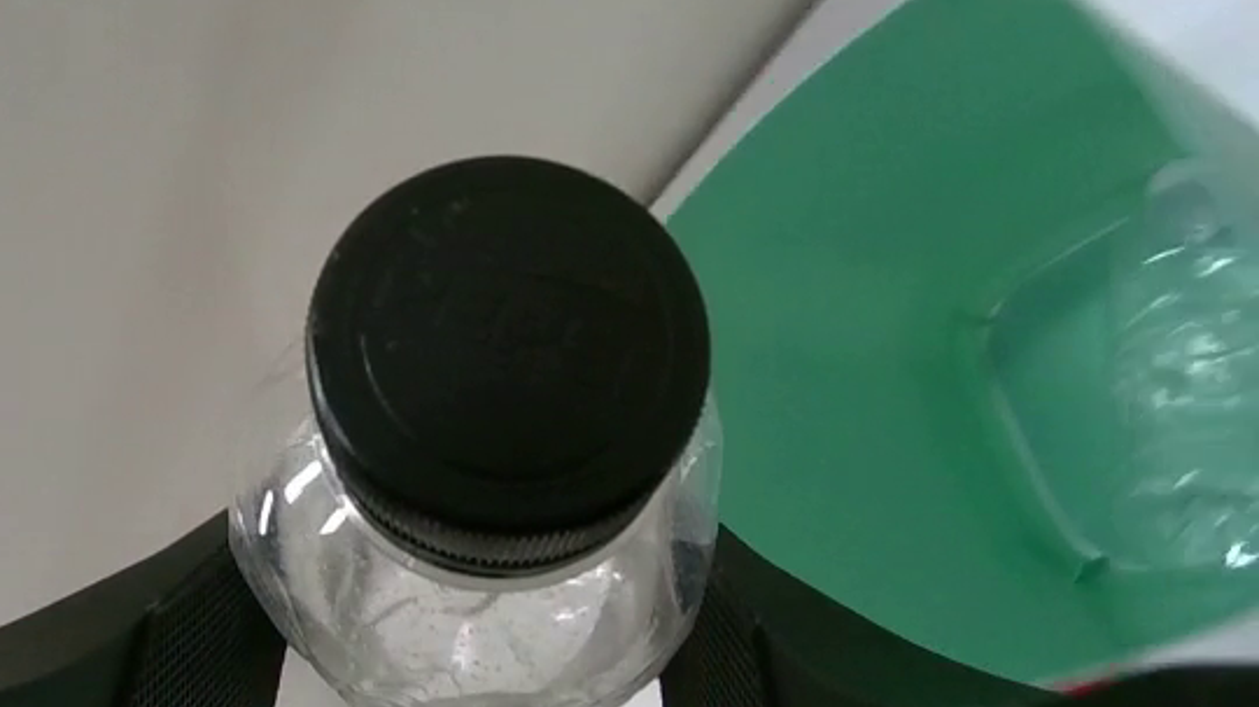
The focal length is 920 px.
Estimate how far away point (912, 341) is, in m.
0.432
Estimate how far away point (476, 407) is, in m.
0.074
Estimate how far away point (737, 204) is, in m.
0.351
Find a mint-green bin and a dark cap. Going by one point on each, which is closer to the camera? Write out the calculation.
Mint-green bin: pixel (898, 243), depth ≈ 39.5 cm
Dark cap: pixel (509, 334), depth ≈ 7.6 cm
Comparison: 7.6 < 39.5
Answer: dark cap
